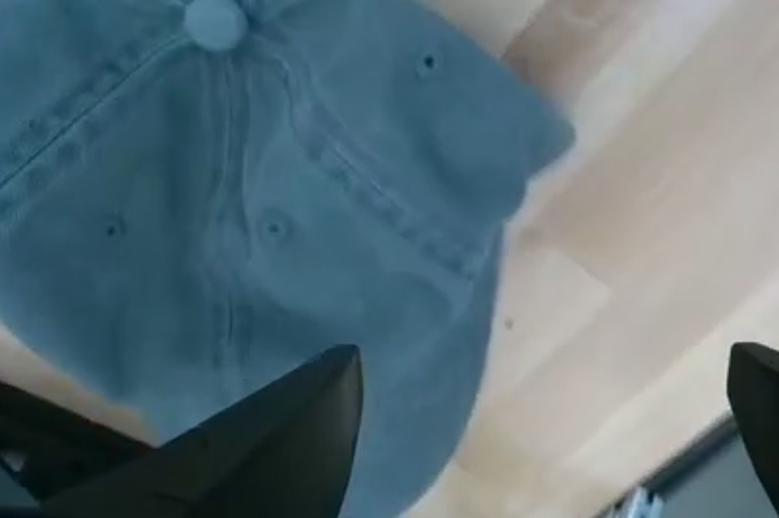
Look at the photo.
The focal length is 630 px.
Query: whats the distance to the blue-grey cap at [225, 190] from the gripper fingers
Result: 4.4 in
